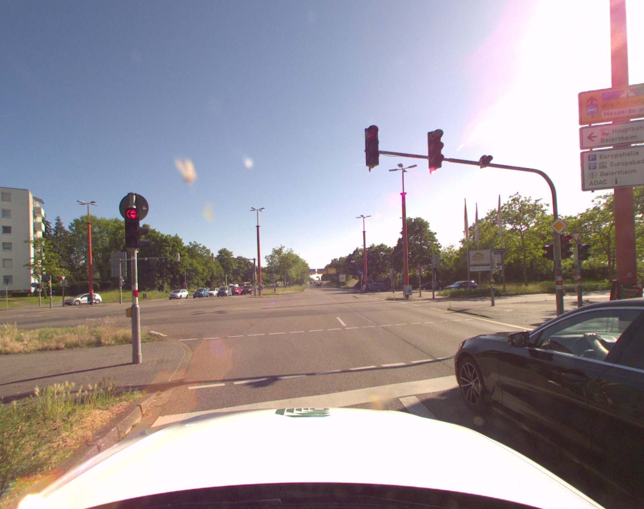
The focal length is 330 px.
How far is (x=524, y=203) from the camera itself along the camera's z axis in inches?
1495

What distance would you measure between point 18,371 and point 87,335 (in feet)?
9.94

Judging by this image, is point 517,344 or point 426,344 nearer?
point 517,344

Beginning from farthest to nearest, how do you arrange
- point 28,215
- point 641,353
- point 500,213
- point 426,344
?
1. point 28,215
2. point 500,213
3. point 426,344
4. point 641,353

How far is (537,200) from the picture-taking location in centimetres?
3778

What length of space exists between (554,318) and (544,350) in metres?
0.31

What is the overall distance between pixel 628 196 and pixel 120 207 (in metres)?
37.0

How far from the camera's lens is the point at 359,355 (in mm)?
6992

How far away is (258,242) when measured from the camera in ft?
157

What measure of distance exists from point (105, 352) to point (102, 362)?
1.28 metres

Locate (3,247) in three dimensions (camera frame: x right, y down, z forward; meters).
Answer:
(-53.60, -1.20, 51.71)

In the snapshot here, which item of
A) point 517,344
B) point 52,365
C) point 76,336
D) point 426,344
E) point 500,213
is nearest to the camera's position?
point 517,344

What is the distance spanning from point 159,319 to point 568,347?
15.9 metres

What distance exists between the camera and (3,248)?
177ft

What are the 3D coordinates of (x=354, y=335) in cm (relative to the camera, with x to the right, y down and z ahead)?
(97, 245, 997)

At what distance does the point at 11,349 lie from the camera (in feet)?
25.6

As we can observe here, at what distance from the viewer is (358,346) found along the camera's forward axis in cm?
809

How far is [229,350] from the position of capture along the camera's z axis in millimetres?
7690

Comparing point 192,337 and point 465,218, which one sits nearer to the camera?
point 192,337

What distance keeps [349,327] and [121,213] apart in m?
8.00

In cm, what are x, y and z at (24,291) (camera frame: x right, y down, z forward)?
(-5110, 616, 5244)

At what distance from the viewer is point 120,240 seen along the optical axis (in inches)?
2897

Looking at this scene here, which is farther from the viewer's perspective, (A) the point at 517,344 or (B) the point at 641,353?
(A) the point at 517,344
